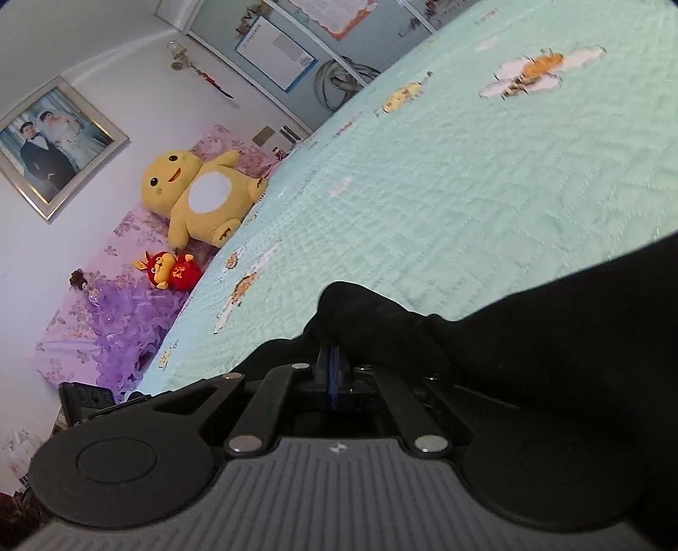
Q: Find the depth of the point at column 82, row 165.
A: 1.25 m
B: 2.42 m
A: A
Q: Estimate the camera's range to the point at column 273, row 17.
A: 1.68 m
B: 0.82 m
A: A
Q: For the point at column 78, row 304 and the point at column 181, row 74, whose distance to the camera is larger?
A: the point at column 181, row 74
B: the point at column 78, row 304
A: A
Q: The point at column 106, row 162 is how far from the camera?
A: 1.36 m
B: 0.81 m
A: A
